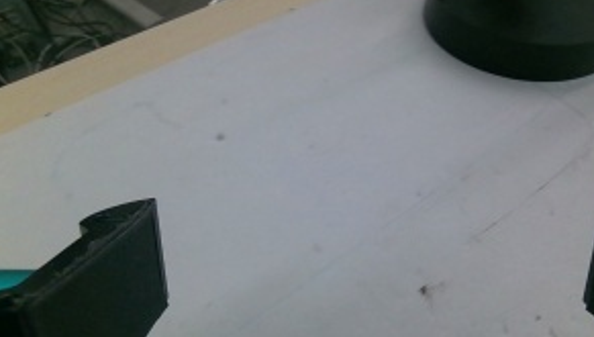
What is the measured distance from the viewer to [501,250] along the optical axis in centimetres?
21.4

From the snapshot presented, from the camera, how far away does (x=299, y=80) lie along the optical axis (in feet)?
1.030

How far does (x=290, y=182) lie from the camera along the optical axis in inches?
10.02

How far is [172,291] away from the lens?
0.702ft

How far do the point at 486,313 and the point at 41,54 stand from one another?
1.594 m

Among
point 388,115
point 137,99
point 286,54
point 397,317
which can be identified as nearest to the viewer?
point 397,317

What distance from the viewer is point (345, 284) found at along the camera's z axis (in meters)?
0.210

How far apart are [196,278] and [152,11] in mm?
1591

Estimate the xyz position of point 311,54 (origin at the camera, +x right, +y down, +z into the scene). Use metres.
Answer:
(0.011, -0.084, 0.333)

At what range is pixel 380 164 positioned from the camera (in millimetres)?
258

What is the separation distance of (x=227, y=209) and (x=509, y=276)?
14.9 centimetres

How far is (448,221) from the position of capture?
22.8 cm

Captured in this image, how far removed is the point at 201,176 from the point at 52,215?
8.3cm

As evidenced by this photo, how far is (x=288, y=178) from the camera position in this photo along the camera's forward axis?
0.257m

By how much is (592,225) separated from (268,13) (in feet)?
0.947

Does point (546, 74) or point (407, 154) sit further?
point (546, 74)

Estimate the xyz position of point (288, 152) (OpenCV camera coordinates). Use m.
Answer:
(-0.004, -0.010, 0.270)

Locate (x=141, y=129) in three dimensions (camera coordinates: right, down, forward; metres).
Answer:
(-0.098, -0.024, 0.293)

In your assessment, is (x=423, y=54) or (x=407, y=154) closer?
(x=407, y=154)

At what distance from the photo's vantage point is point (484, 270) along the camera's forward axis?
20.8cm

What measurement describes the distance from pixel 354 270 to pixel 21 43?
5.006 feet

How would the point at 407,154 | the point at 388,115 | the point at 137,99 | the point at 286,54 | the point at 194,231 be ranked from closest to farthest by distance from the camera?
the point at 194,231 → the point at 407,154 → the point at 388,115 → the point at 137,99 → the point at 286,54

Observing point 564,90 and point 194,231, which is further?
point 564,90
